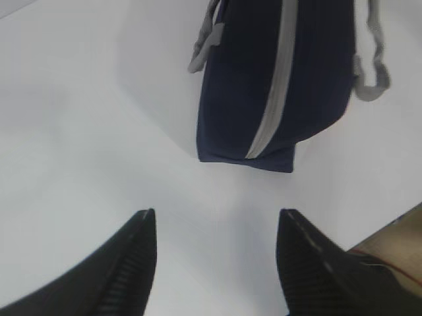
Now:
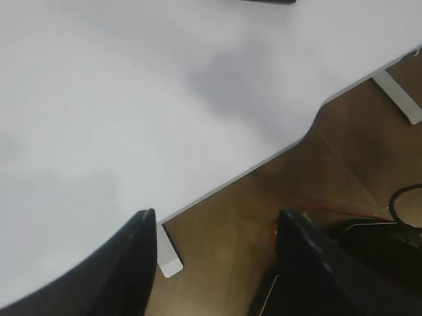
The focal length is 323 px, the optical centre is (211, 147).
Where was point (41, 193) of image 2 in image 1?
out of view
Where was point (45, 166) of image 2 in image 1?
out of view
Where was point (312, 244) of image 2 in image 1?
on the gripper
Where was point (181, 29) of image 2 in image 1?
[183, 205]
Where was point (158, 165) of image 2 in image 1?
out of view
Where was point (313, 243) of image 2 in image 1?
on the gripper
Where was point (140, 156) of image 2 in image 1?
out of view
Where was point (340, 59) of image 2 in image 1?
hidden
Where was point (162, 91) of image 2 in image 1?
[167, 269]
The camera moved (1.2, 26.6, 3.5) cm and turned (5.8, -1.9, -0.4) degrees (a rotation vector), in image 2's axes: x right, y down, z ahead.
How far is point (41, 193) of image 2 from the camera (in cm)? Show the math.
Same point in image 1: out of view, so can't triangulate
Estimated depth: about 34.2 cm
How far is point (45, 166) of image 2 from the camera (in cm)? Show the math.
Same point in image 1: out of view, so can't triangulate
Estimated depth: about 35.2 cm
